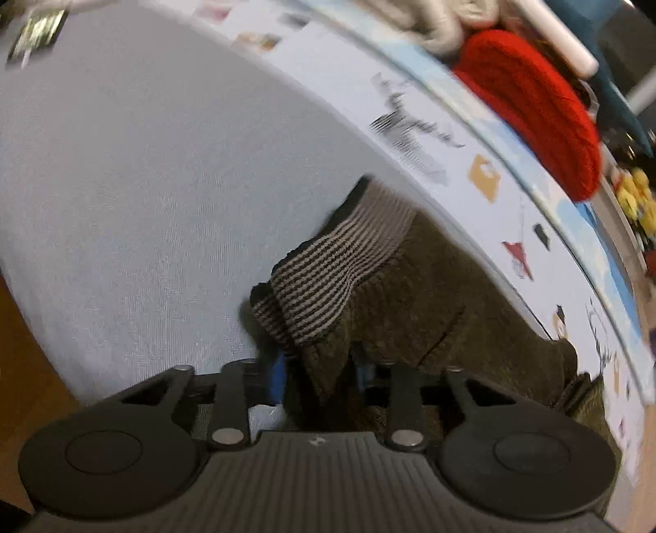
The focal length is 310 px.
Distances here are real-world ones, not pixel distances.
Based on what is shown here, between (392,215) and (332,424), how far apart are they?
0.130 m

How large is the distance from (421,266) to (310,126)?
19.8 cm

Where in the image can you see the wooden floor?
[24, 369]

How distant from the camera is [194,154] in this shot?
0.220m

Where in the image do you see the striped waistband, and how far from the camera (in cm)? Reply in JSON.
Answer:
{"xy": [328, 270], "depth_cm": 15.8}

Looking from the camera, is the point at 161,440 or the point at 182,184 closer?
the point at 161,440

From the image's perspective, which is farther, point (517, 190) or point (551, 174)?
point (551, 174)

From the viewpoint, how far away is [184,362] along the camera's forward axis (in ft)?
0.518

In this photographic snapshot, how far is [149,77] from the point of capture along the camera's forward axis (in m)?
0.234

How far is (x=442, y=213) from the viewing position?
328mm

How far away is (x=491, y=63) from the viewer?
56.0 centimetres

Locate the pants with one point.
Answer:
[431, 295]

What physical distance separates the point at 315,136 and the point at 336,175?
54 millimetres

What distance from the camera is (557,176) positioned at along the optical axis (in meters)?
0.650

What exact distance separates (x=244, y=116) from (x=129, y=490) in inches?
11.72

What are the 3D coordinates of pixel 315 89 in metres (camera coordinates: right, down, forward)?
(-0.006, -0.231, 0.333)

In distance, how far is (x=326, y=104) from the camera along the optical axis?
12.85 inches

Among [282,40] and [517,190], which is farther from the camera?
[517,190]

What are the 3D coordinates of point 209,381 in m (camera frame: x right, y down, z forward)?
(-0.037, 0.036, 0.093)

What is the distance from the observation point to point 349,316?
0.161m
